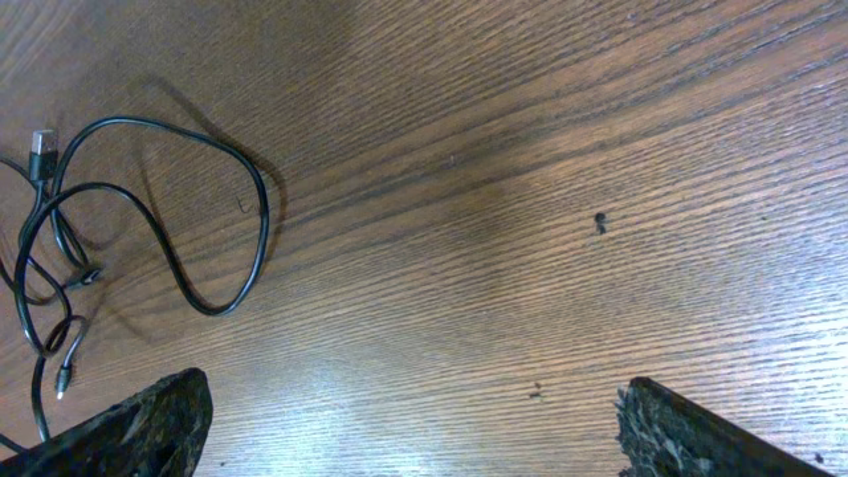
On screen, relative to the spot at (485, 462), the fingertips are higher.
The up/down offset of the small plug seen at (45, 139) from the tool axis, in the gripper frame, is 18 mm up.
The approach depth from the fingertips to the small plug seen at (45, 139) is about 184 mm.
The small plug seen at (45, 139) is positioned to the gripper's left.
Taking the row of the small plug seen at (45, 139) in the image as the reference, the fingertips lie below it.
